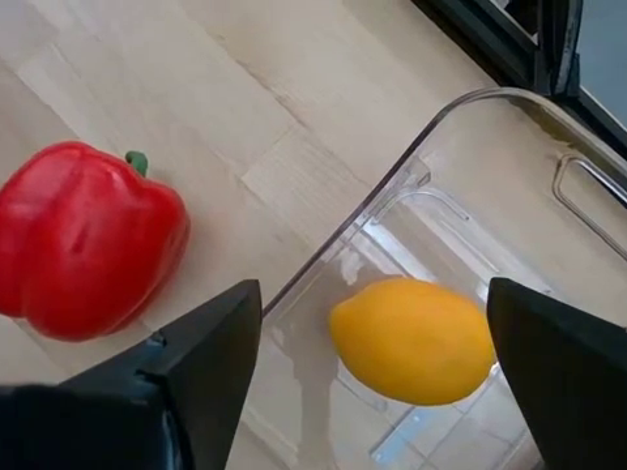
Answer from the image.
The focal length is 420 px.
Do you have the red bell pepper in sight? Yes or no?
=> yes
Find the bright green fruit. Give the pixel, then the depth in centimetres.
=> no bright green fruit in this image
How far into the scene is the spot at (298, 238), counting from the camera? Measure in centimetres.
=> 23.9 cm
